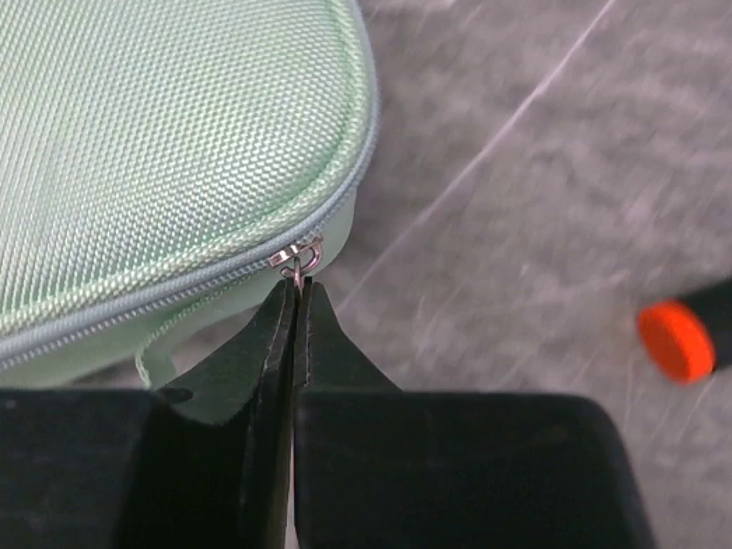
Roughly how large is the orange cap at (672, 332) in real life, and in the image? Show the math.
Physical span ≈ 3.1 cm
Opposite edges: (659, 305), (696, 379)
Apparent span = √((696 - 659)² + (379 - 305)²) = 83 px
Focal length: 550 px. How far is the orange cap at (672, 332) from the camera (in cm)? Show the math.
Depth = focal length · physical span / apparent span = 550 · 3.1 / 83 = 20.5 cm
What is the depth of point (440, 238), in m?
0.245
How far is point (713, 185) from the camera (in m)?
0.249
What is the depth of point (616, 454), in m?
0.032
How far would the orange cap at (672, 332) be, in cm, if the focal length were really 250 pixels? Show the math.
Depth = focal length · physical span / apparent span = 250 · 3.1 / 83 = 9.3 cm
